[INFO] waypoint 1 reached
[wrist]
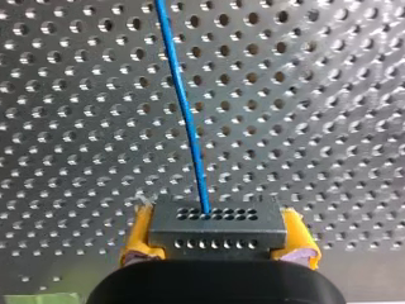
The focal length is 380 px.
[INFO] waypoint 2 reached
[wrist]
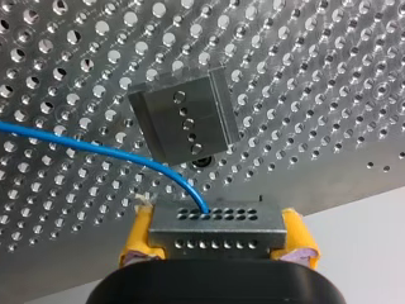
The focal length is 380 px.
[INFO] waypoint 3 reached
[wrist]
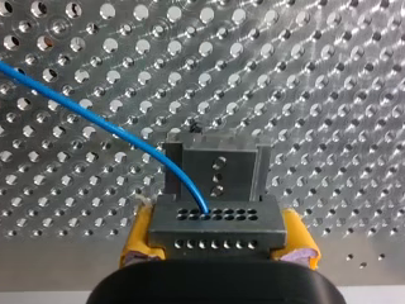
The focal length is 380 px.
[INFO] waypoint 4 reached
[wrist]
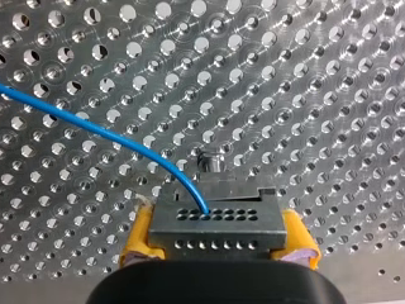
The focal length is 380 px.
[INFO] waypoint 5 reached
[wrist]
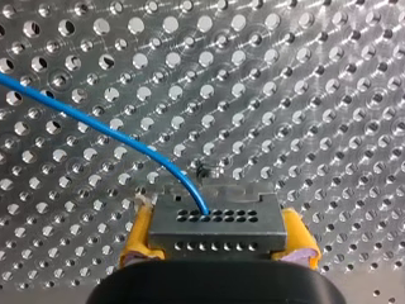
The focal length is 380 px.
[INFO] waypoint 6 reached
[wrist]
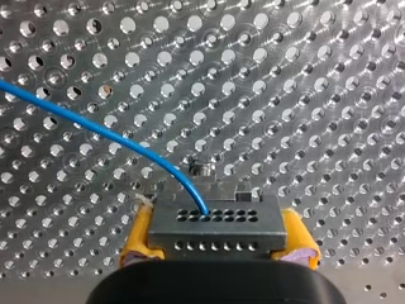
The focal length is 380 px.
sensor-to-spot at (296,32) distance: 0.236 meters
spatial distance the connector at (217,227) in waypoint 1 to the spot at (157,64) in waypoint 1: 0.172 meters
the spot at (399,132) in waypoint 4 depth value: 0.259 meters
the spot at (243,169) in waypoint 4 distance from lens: 0.270 meters
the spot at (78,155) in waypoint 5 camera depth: 0.260 meters
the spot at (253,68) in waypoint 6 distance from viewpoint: 0.245 meters
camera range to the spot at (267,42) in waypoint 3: 0.248 meters
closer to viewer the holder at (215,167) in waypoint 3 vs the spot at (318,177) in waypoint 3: The holder at (215,167) in waypoint 3
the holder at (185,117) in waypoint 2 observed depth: 0.175 meters
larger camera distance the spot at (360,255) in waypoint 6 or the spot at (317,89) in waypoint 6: The spot at (360,255) in waypoint 6
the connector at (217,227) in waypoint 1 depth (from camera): 0.125 meters
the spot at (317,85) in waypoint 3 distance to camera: 0.263 meters
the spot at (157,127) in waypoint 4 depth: 0.253 meters
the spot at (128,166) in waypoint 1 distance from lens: 0.299 meters
